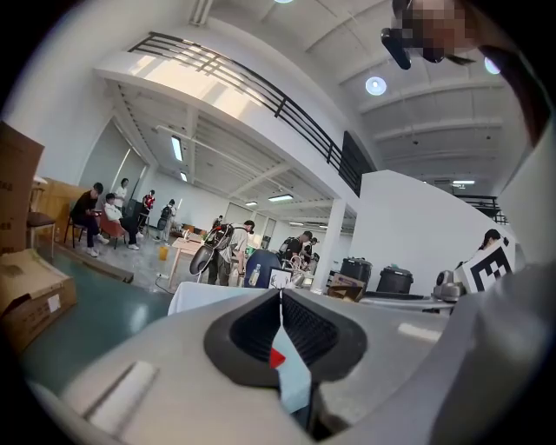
Work out how far pixel (380, 141) is from the camera's viewpoint. [m] Tell me briefly.
Close to 3.40m.

Which is the far one, pixel (210, 162) or pixel (315, 156)? Tell me briefly.
That would be pixel (210, 162).

Could you estimate how far pixel (298, 217) is from the camera, in m? Tell me briefly.
That's 5.30m.

